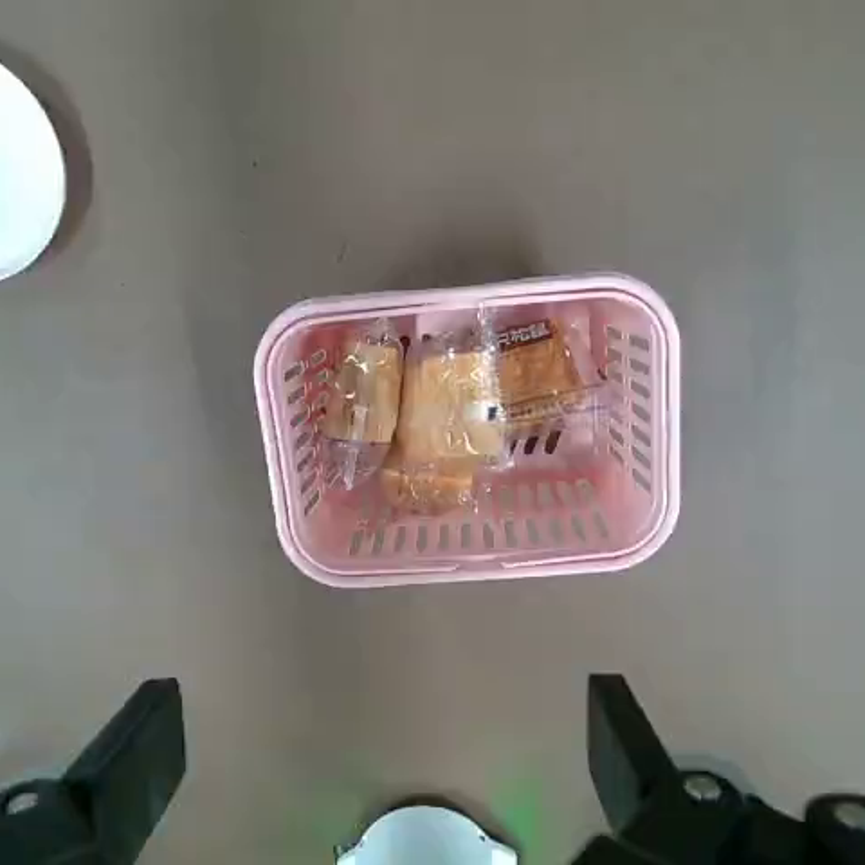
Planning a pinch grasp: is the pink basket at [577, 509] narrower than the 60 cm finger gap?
Yes

